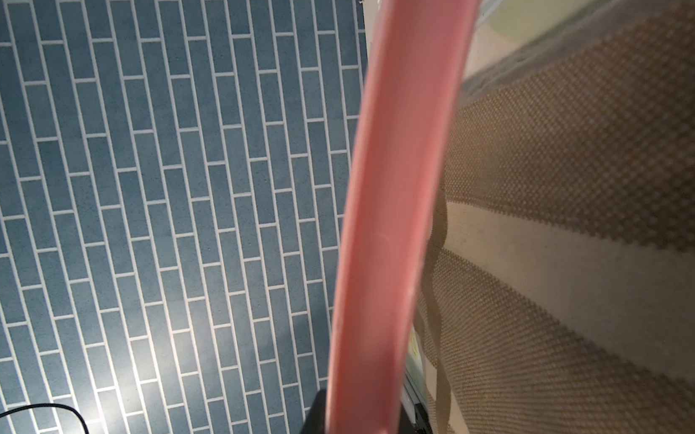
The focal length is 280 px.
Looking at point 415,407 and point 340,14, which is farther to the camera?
point 340,14

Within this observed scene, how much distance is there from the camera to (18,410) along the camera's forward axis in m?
0.544

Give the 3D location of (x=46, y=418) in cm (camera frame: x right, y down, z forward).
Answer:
(-61.1, 38.1, 55.3)

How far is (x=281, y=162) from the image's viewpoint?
58.5 cm

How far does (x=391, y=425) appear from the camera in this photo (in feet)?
0.203

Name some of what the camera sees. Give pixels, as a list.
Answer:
- scarf (575, 194)
- hanger (391, 216)

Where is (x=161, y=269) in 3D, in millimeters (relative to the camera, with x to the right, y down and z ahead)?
(-373, 101, 565)

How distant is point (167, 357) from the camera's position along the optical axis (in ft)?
1.890

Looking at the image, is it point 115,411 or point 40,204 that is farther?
point 115,411

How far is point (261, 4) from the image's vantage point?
564 millimetres

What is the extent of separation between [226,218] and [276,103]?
236 mm

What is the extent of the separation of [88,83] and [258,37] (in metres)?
0.316

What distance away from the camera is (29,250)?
20.95 inches

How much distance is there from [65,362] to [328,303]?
53.4 centimetres

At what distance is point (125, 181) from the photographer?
549 mm

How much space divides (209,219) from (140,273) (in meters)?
0.167

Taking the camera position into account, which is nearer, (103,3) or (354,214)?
(354,214)

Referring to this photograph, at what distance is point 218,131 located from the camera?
1.858ft
